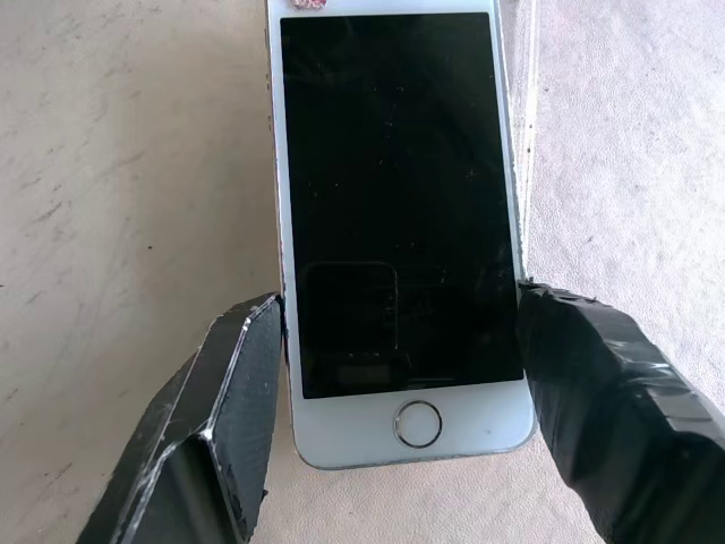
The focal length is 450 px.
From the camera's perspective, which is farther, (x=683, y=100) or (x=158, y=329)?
(x=683, y=100)

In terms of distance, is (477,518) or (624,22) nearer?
(477,518)

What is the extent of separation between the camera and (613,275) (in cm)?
13.3

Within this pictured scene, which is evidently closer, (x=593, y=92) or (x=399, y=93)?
(x=399, y=93)

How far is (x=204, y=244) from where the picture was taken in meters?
0.120

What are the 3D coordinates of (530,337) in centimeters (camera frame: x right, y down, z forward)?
(3.5, 1.3, 9.1)

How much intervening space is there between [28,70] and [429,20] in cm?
11.1

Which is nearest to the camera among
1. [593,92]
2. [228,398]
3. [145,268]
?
[228,398]

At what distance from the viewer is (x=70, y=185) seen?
0.396ft

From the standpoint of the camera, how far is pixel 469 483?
0.116 m

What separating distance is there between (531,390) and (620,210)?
0.252 ft

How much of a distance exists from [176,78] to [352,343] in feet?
0.305

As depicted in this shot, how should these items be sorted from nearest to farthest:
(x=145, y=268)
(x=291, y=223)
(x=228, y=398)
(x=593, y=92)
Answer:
(x=228, y=398) < (x=291, y=223) < (x=145, y=268) < (x=593, y=92)

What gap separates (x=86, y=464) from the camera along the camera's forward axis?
11.0 cm

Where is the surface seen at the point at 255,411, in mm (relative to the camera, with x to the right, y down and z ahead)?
(-17, 23, 74)

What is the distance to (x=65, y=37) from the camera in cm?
12.7

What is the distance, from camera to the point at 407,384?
0.094m

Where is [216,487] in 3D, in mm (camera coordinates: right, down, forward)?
(-19, 29, 60)

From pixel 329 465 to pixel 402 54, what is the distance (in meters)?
0.091

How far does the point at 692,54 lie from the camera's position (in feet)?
0.496

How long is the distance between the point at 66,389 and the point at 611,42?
193 mm

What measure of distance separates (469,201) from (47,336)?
11.0 cm

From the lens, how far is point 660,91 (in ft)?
0.481
